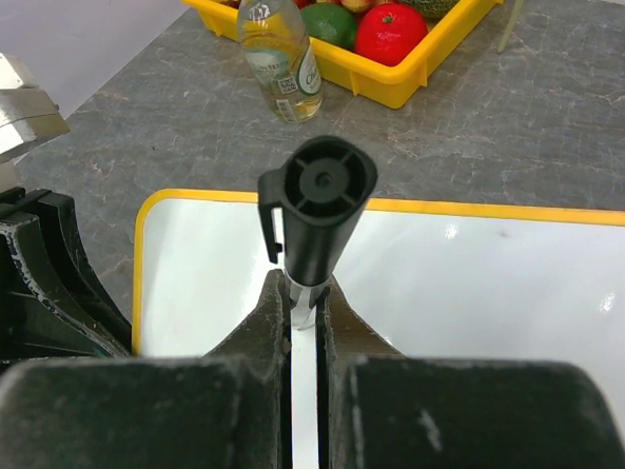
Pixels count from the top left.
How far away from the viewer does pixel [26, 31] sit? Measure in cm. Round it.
That's 56cm.
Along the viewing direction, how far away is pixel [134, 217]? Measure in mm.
It's about 460mm away.
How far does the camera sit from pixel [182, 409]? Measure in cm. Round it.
The camera is 3cm from pixel [182, 409].
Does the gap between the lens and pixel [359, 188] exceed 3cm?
Yes
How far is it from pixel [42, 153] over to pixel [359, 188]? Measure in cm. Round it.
Around 63cm, point to point.
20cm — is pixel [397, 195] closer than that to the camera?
No
